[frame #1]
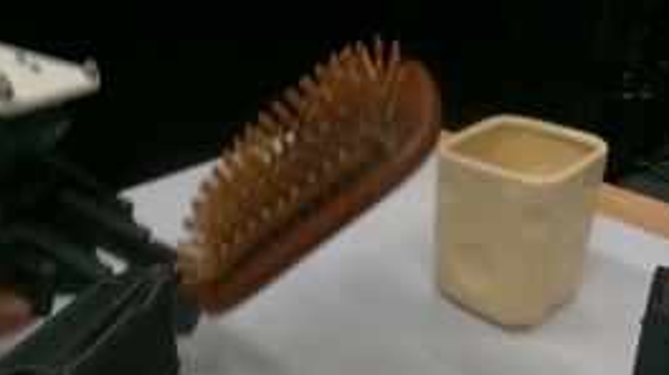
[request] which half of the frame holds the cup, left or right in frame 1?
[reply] Right
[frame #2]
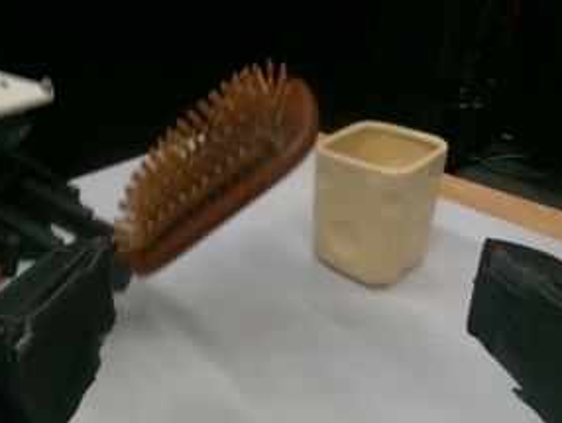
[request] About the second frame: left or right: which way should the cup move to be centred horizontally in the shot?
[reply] Left
